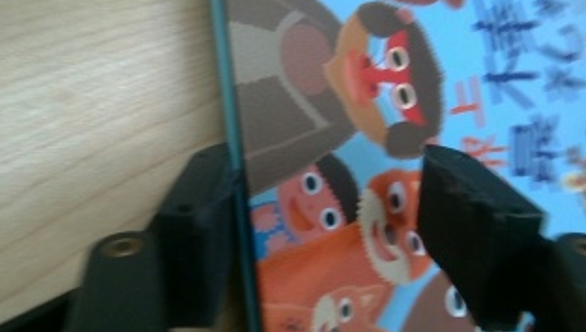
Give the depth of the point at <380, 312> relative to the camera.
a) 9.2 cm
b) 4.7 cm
a) 9.2 cm
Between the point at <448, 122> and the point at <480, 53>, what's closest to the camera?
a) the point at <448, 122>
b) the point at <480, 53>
a) the point at <448, 122>
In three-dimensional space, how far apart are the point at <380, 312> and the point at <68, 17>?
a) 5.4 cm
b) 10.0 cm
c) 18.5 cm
b) 10.0 cm
